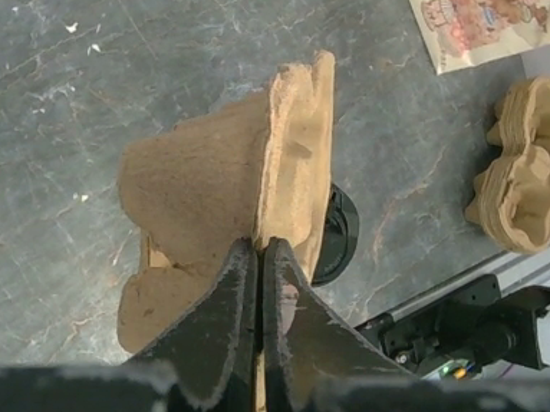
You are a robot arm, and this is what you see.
### From where the camera is, is the takeout coffee at (341, 236) the more distant one compared to the spot at pixel (511, 326)?
No.

### Depth to the spot at pixel (408, 282), please. A rough figure will do.
Roughly 72 cm.

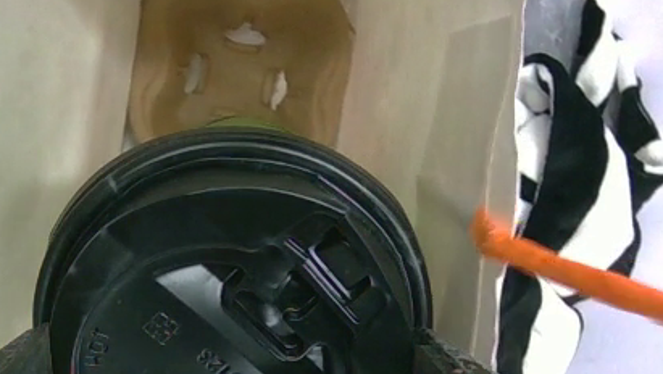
### From where the camera is, is the spot at pixel (596, 216) the more distant one compared to the spot at pixel (244, 323)?
Yes.

### Depth to the takeout coffee at (229, 319), please. A rough figure will do.
Roughly 14 cm.

